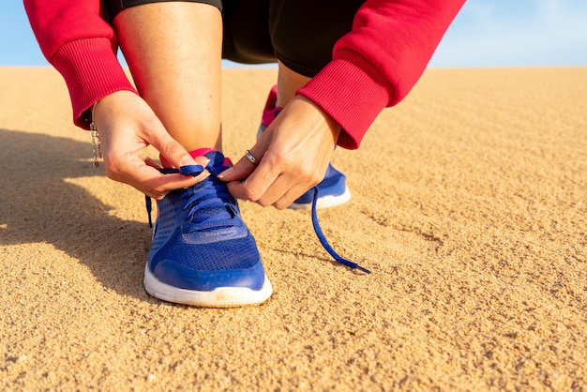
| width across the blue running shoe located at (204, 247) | 8.5 centimetres |
